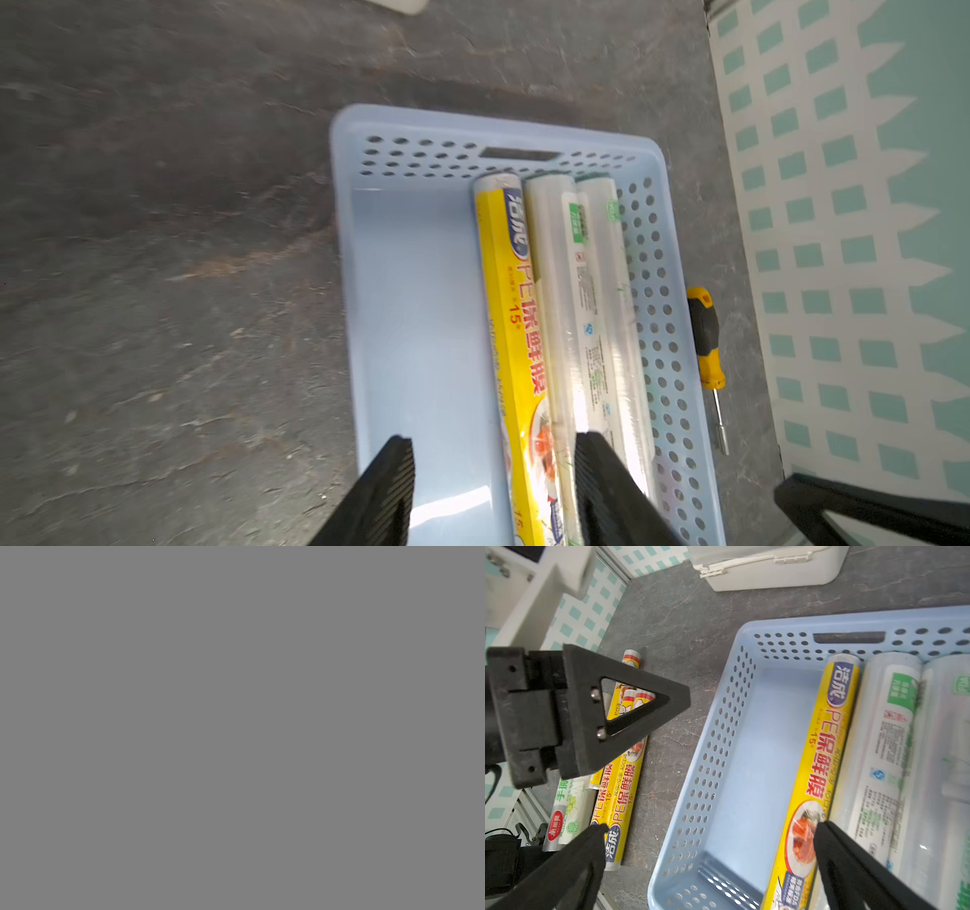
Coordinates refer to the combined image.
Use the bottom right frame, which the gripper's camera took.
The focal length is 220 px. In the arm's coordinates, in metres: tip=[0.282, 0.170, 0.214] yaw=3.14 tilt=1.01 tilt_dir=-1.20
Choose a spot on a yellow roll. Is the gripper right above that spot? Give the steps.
Yellow roll: pixel (825, 764)
Spot straight below the gripper: (790, 835)
Gap right in the image ≈ 0.046 m
Gap up in the image ≈ 0.064 m
Image right, in the arm's axes = (cos(yaw), sin(yaw)) = (cos(3.14), sin(3.14)) = (-1.000, 0.002)
Image up, in the arm's axes = (-sin(yaw), cos(yaw)) = (-0.002, -1.000)
Move = gap right · image right + gap up · image up = 0.046 · (-1.000, 0.002) + 0.064 · (-0.002, -1.000) = (-0.046, -0.064) m
New position = tip + move = (0.282, 0.170) + (-0.046, -0.064) = (0.236, 0.106) m
Length of the move = √((-0.046)² + (-0.064)²) = 0.079 m
Lined up (within 0.02 m)? 0.079 ≥ 0.02, so no
